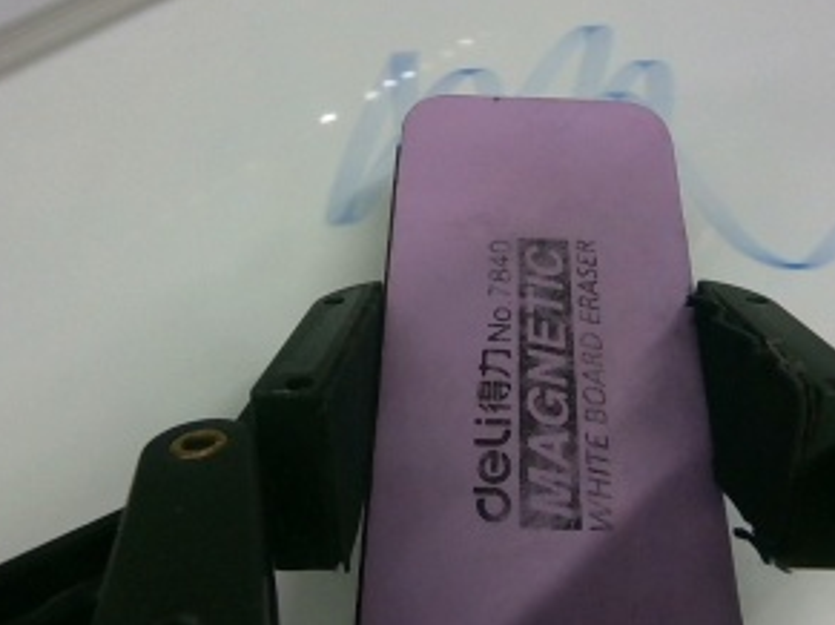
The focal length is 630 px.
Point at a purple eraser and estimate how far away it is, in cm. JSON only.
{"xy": [549, 528], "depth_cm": 7.7}
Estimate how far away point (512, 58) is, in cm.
16.3
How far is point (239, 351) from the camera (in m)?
0.129
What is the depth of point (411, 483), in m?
0.079
